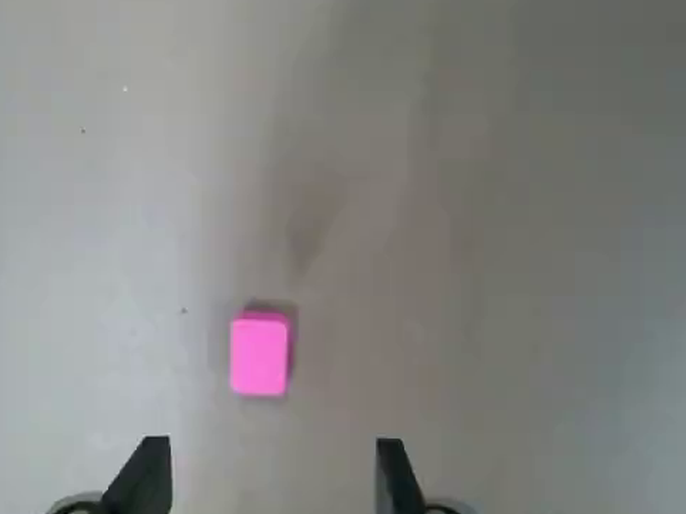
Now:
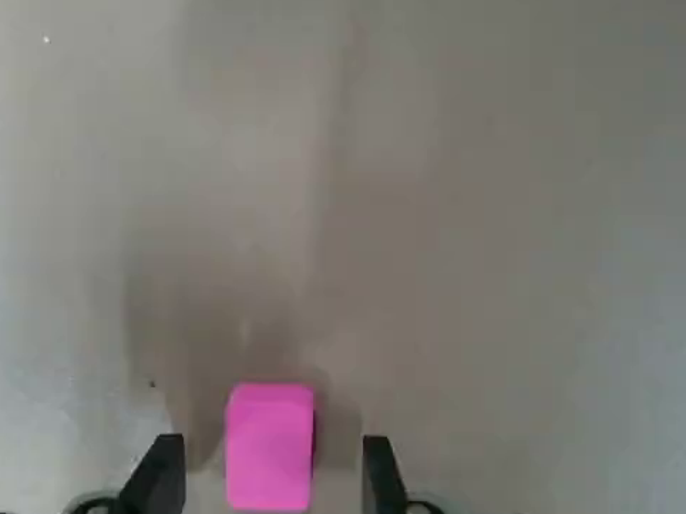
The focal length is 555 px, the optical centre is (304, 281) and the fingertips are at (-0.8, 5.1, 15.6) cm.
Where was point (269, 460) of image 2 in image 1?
[259, 357]
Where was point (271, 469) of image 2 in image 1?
[260, 366]
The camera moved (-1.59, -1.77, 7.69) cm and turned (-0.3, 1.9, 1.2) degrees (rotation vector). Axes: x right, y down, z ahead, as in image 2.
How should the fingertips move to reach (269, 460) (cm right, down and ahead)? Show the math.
Match in image 1: (259, 357)
Lens distortion: small
Without the rotation = (259, 357) rotated by (0.3, -1.9, -1.2) degrees = (242, 355)
Disparity in y = 355 - 460 = -105 px
Pixels from centre = 355 - 281 = 74 px
Depth = (focal length * move down - pixels from centre * move ahead) / disparity = (555 * (-1.77) - 74 * 7.69) / (-105) = (-982.35 - 569.06) / (-105) = -1551.41 / (-105) = 14.8 cm
Right of the camera = (x - centre x) * depth / focal length = (269 - 304) * 14.8 / 555 = -0.9 cm
Down from the camera = (y - centre y) * depth / focal length = (460 - 281) * 14.8 / 555 = 4.8 cm
From the fingertips = (right, down, depth) - fingertips = (-0.9, 4.8, 14.8) - (-0.8, 5.1, 15.6) = (-0.1, -0.3, -0.8) cm
Between the fingers? yes
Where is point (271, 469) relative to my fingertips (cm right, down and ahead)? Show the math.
Match in image 1: (260, 366)
Lens distortion: small
Without the rotation = (260, 366) rotated by (0.3, -1.9, -1.2) degrees = (243, 364)
Disparity in y = 364 - 469 = -105 px
Pixels from centre = 364 - 281 = 83 px
Depth = (focal length * move down - pixels from centre * move ahead) / disparity = (555 * (-1.77) - 83 * 7.69) / (-105) = (-982.35 - 638.27) / (-105) = -1620.62 / (-105) = 15.4 cm
Right of the camera = (x - centre x) * depth / focal length = (271 - 304) * 15.4 / 555 = -0.9 cm
Down from the camera = (y - centre y) * depth / focal length = (469 - 281) * 15.4 / 555 = 5.2 cm
From the fingertips = (right, down, depth) - fingertips = (-0.9, 5.2, 15.4) - (-0.8, 5.1, 15.6) = (-0.1, 0.1, -0.2) cm
Between the fingers? yes
